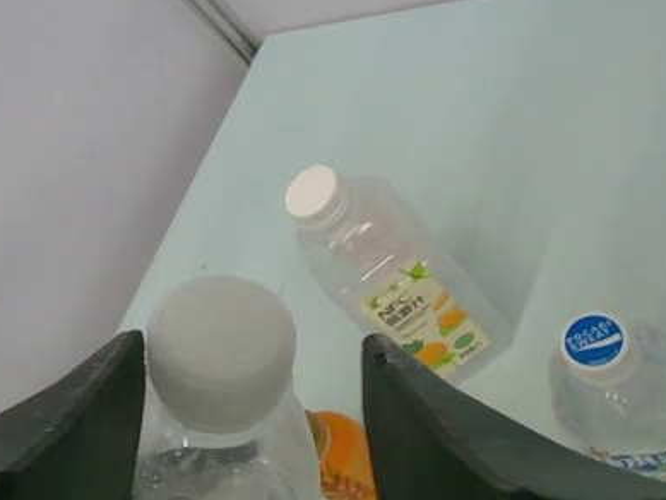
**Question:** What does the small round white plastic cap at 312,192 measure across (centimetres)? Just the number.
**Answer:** 3.8

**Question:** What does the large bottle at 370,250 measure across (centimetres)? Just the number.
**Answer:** 7.2

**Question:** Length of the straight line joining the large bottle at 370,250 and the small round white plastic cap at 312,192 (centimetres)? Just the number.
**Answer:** 5.3

